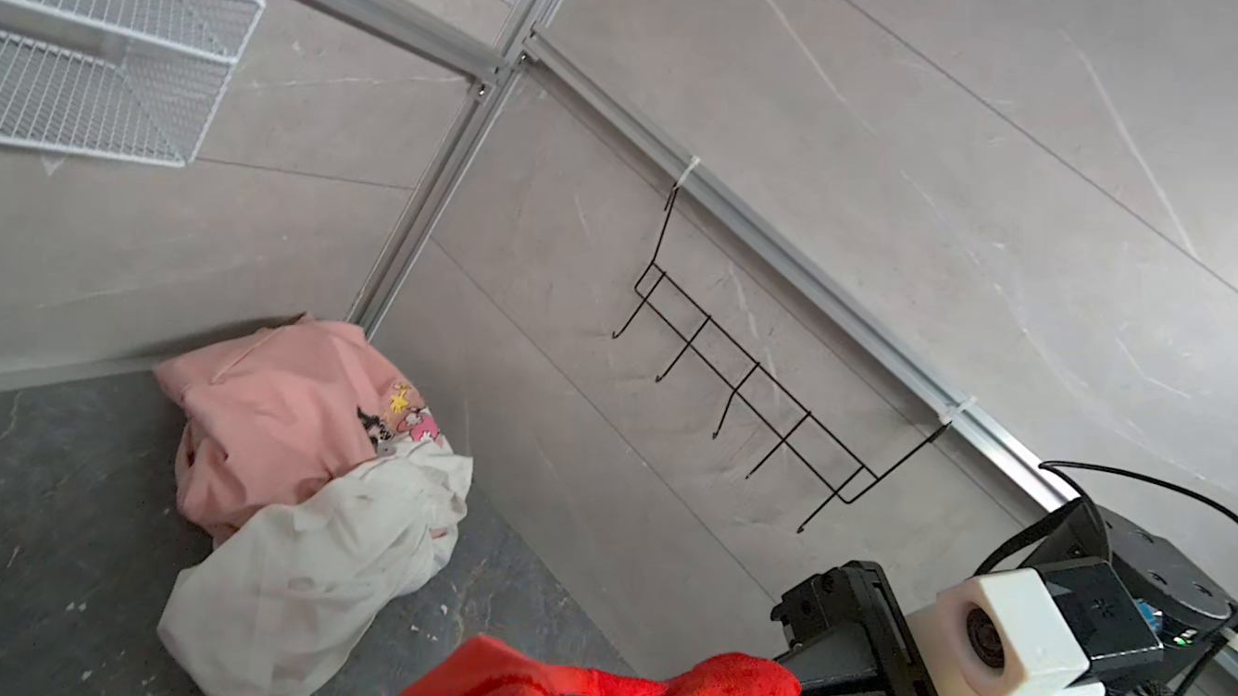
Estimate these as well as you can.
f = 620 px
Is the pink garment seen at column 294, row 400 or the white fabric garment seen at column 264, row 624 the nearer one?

white fabric garment

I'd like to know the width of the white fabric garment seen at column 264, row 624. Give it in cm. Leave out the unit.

13.2

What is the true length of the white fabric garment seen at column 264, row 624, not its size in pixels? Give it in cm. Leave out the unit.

34.6

